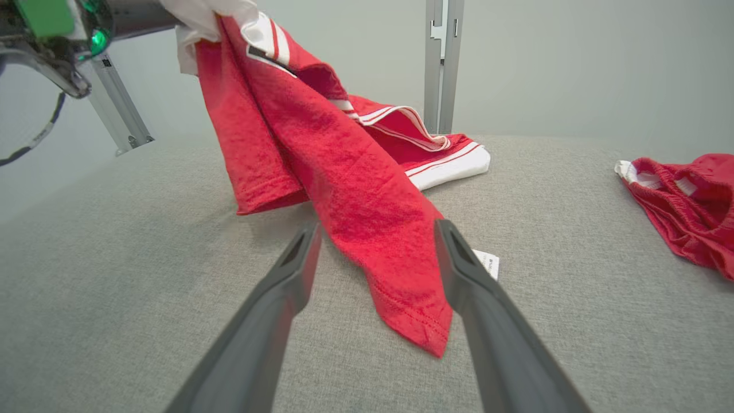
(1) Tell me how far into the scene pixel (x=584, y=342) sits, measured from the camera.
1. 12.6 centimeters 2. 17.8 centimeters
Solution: 2.
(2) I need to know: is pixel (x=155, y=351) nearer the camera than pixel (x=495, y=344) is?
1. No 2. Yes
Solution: 1.
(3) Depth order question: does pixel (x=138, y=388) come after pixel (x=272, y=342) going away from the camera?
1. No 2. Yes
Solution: 2.
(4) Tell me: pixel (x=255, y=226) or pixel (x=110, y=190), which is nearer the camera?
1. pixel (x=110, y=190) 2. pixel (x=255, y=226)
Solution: 2.
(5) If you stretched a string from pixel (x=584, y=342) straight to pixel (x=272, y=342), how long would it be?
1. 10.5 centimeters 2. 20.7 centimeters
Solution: 2.
